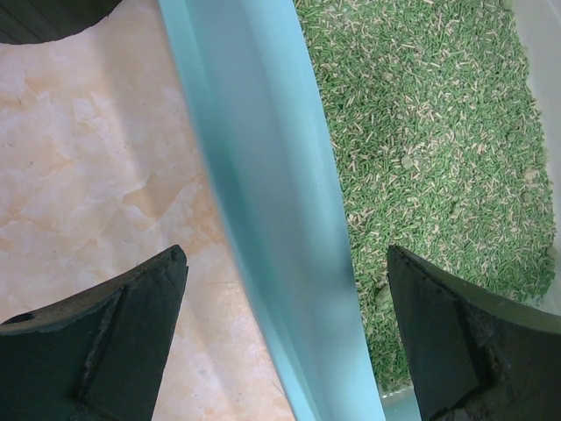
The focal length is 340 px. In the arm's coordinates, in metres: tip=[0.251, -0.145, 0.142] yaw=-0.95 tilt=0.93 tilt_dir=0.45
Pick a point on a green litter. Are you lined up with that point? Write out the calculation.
Green litter: pixel (433, 116)
Spot straight below the gripper: (287, 255)
Error right in the picture ≈ 0.138 m
Error up in the picture ≈ 0.099 m
Picture right, in the arm's axes = (cos(yaw), sin(yaw)) = (cos(-0.95), sin(-0.95)) = (0.582, -0.813)
Picture up, in the arm's axes = (-sin(yaw), cos(yaw)) = (0.813, 0.582)
Move = error right × picture right + error up × picture up = 0.138 × (0.582, -0.813) + 0.099 × (0.813, 0.582) = (0.161, -0.055) m
New position = tip + move = (0.251, -0.145) + (0.161, -0.055) = (0.412, -0.200) m
Distance to move = √(0.161² + (-0.055)²) = 0.170 m
Lined up (within 0.02 m)? 0.170 ≥ 0.02, so no
